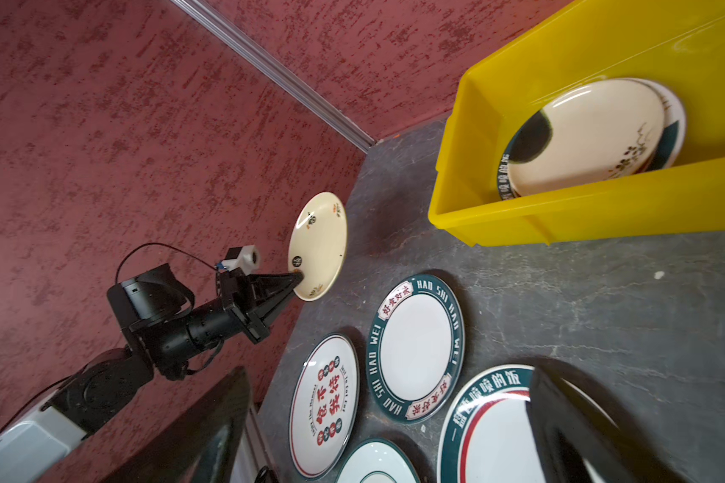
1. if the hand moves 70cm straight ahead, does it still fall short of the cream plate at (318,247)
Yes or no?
No
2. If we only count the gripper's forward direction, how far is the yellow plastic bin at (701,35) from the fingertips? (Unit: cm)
Around 27.9cm
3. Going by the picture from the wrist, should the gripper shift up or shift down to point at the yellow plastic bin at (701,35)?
Up
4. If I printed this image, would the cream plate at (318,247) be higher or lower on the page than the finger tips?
Higher
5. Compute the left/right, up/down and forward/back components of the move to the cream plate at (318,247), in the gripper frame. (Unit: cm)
Left by 10.7cm, down by 14.1cm, forward by 32.0cm
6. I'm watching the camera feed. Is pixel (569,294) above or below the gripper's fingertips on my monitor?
Above
